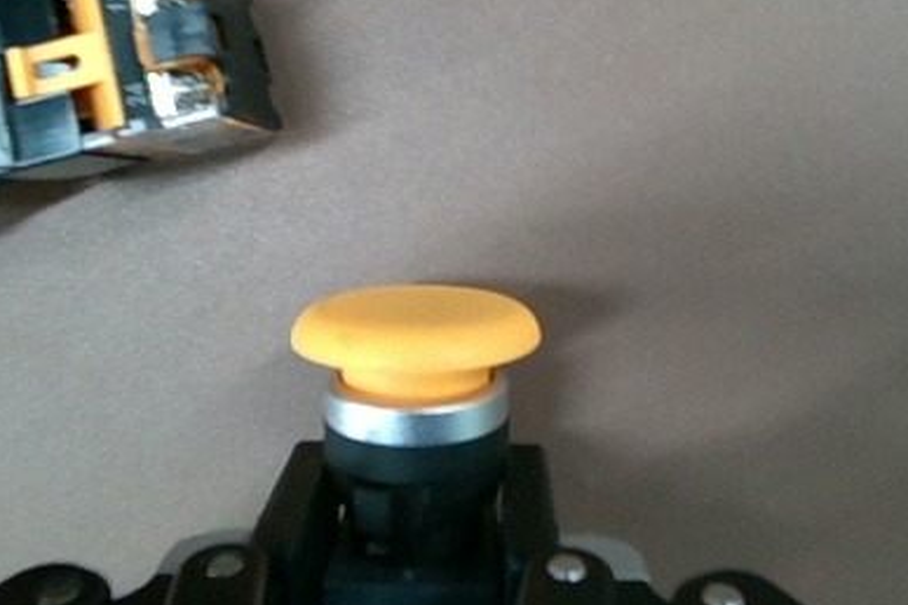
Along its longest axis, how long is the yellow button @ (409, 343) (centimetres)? 3.7
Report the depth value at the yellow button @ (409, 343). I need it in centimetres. 13.6
